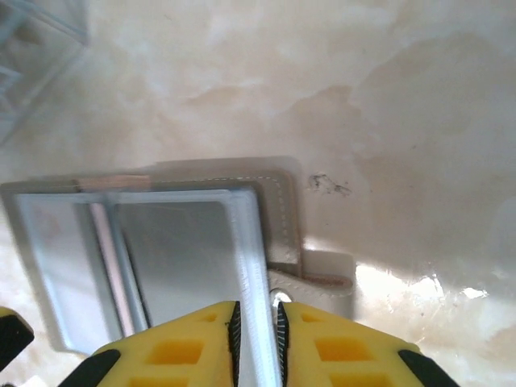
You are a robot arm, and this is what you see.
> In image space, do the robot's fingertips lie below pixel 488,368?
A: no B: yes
A
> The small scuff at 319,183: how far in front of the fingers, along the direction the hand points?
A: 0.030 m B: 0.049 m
A
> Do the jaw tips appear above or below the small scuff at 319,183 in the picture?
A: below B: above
A
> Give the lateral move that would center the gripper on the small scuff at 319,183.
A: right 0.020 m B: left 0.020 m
A
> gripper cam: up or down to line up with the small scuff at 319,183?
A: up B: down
A
